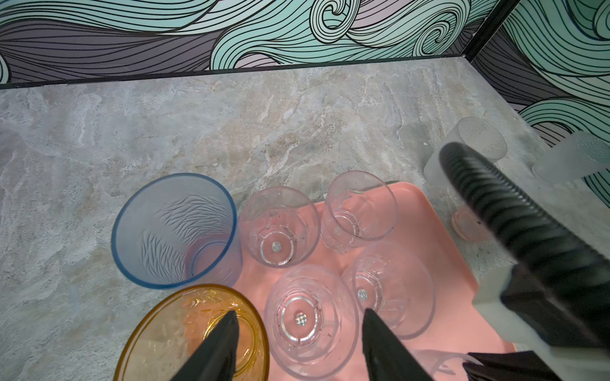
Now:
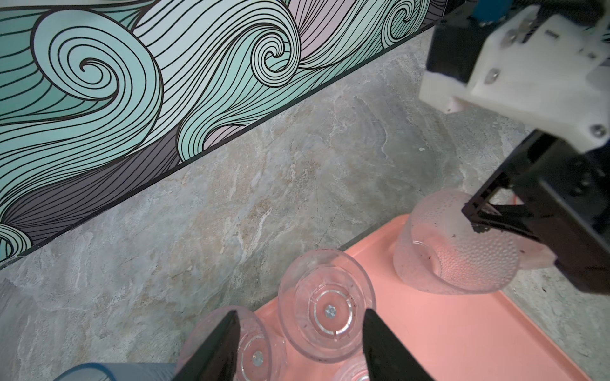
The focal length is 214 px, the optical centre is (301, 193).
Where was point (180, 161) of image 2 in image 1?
[208, 68]
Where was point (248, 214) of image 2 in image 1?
[277, 140]
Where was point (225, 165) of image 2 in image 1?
[259, 90]
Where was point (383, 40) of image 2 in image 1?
[415, 48]
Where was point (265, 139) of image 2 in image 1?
[301, 83]
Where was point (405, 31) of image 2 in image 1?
[432, 50]
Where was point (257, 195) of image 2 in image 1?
[287, 127]
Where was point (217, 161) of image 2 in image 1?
[251, 83]
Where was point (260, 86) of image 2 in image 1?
[309, 33]
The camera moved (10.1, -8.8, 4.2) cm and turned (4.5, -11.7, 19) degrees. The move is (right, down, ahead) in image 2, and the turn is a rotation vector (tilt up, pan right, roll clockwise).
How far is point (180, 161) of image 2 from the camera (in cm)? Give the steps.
Match in image 1: (208, 68)
Lens distortion: small, but non-square pixels can throw off triangulation
Estimated depth ~ 47.9 cm
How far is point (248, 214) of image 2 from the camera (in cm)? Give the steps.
Match in image 1: (277, 140)
Lens distortion: small
Without the rotation = (277, 140) rotated by (-4.5, 11.7, -19) degrees = (307, 161)
Parallax in x = 307 - 248 = 59 px
Pixels from centre = 307 - 301 = 6 px
Depth = (focal length * move right - pixels from centre * move ahead) / parallax = (214 * 10.1 - 6 * 4.2) / 59 = (2161.4 - 25.2) / 59 = 2136.2 / 59 = 36.2 cm
